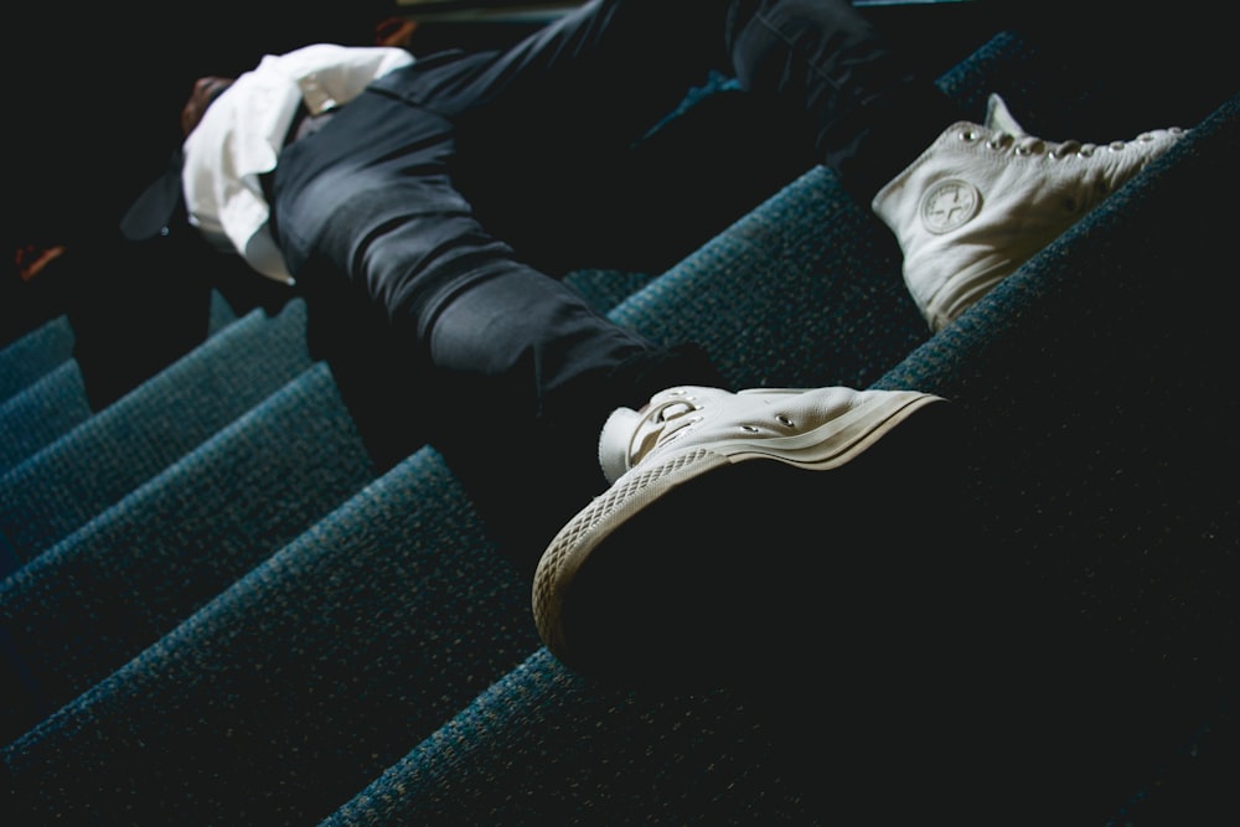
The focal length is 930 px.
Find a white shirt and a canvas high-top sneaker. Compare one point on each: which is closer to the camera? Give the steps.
White shirt: at (261, 140), depth: about 138.4 cm
Canvas high-top sneaker: at (727, 517), depth: about 66.9 cm
Compare the depths: 66.9 < 138.4
Closer: canvas high-top sneaker
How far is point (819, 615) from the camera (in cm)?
70.1
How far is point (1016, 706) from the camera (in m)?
0.695
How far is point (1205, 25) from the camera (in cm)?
111.6
